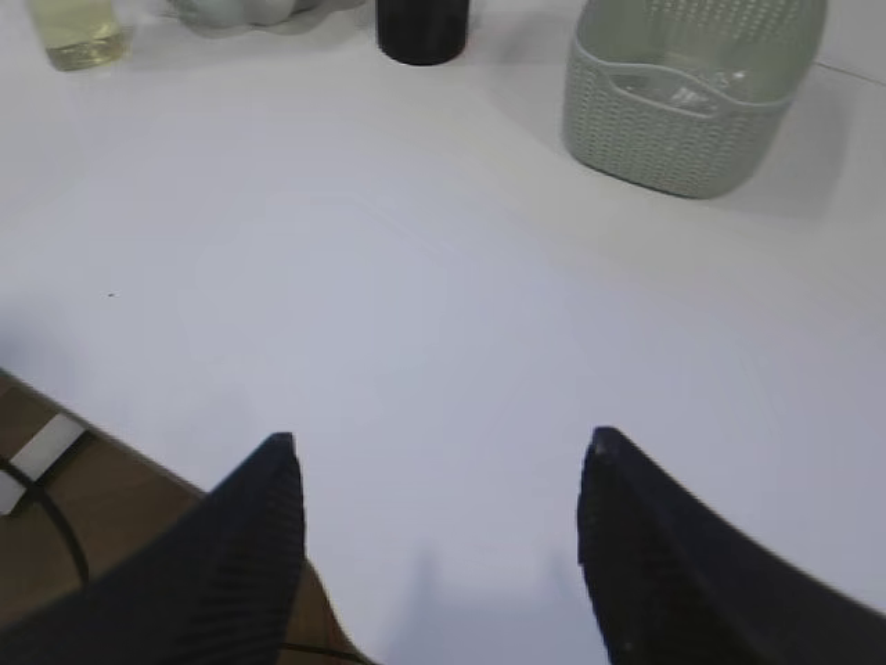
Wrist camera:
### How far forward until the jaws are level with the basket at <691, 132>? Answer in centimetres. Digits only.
34.1

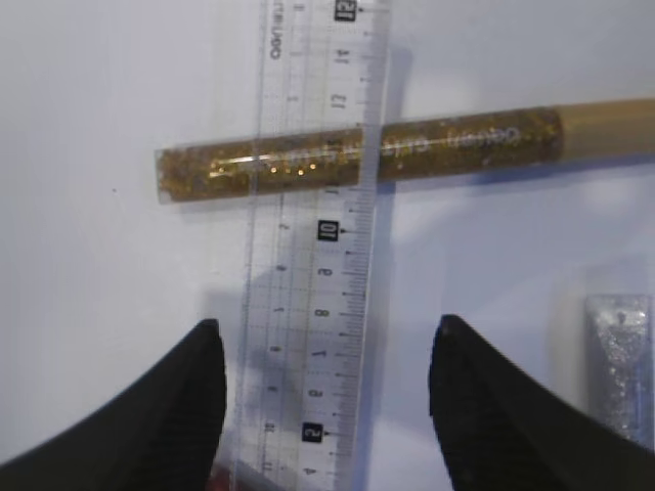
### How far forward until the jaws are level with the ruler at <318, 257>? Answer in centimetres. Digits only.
0.9

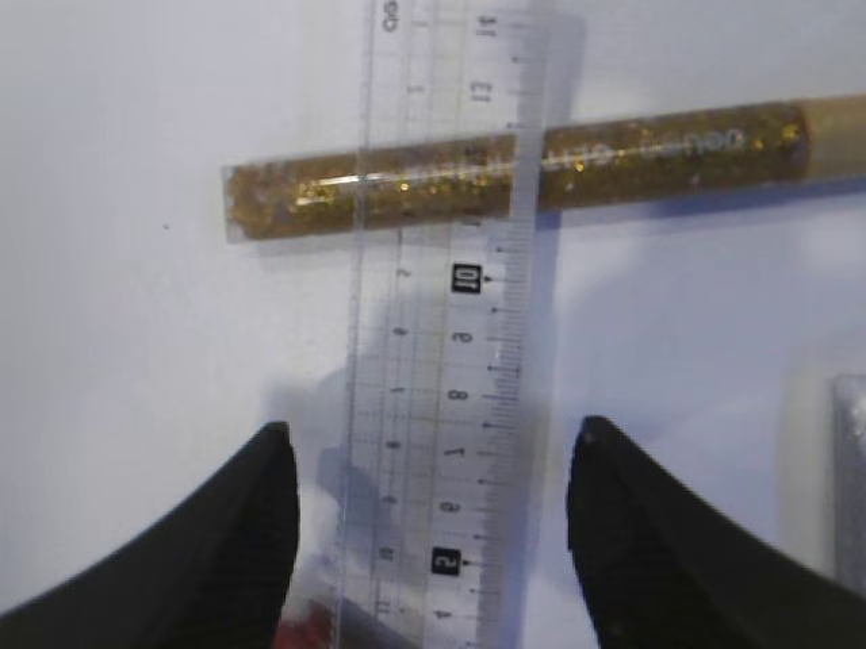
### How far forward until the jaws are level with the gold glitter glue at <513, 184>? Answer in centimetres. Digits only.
0.9

